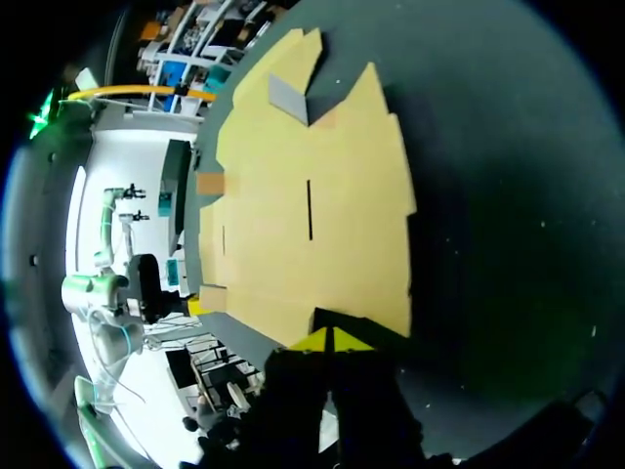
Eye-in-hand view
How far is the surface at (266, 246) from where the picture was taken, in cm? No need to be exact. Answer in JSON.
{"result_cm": 19}

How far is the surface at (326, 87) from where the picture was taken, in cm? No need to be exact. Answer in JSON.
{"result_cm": 13}

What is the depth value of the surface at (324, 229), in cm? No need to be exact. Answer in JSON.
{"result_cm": 13}

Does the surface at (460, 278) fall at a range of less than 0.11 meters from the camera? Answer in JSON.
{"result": true}

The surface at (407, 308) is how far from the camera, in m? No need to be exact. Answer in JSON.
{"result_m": 0.10}

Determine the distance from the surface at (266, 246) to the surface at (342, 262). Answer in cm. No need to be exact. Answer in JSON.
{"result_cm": 9}

